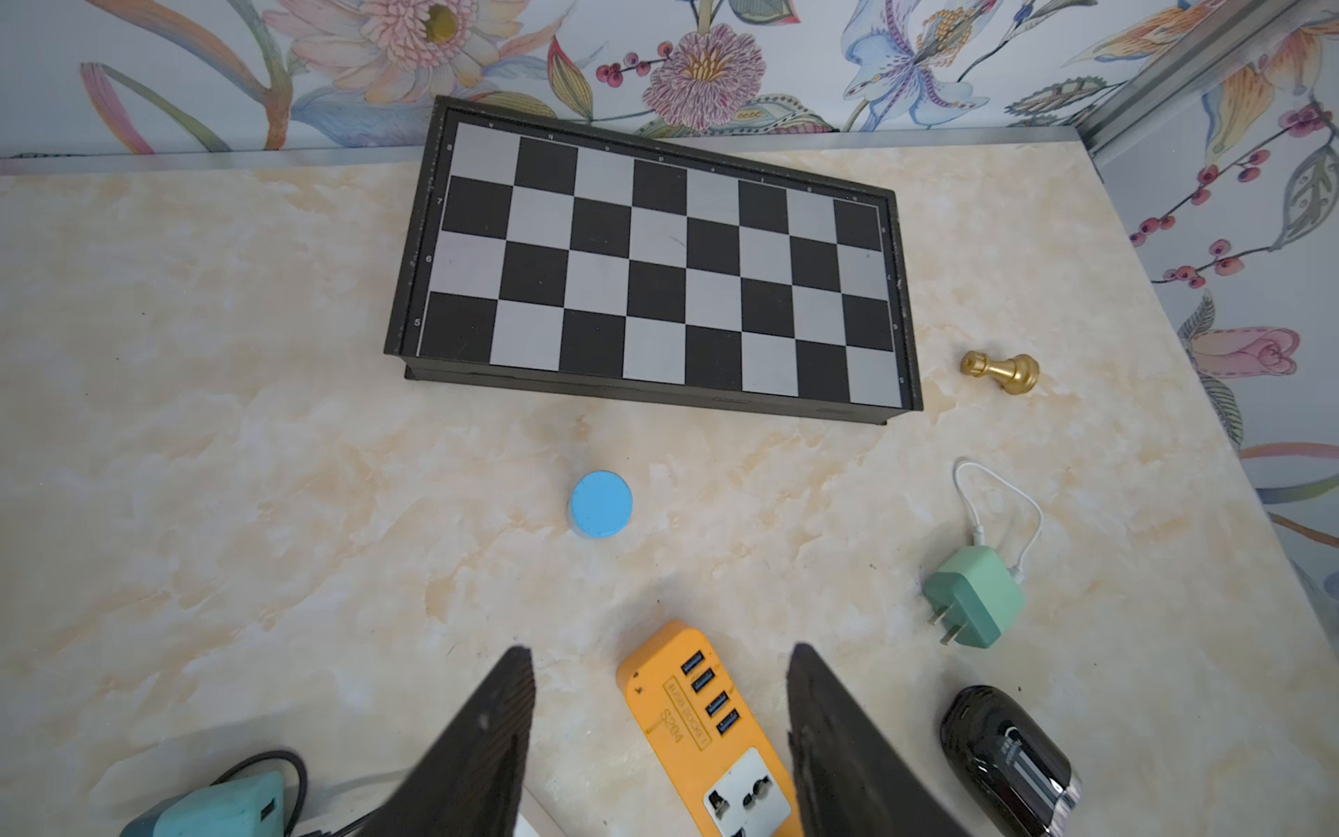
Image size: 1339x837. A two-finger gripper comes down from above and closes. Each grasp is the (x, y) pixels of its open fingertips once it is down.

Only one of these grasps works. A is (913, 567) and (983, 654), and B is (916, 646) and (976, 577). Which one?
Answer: A

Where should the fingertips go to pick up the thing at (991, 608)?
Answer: [[923, 545], [996, 647]]

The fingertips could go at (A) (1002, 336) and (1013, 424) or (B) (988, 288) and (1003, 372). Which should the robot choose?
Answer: A

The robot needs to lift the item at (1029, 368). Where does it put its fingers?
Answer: [[992, 414], [999, 333]]

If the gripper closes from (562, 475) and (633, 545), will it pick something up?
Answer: Yes

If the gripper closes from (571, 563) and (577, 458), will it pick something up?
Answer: Yes

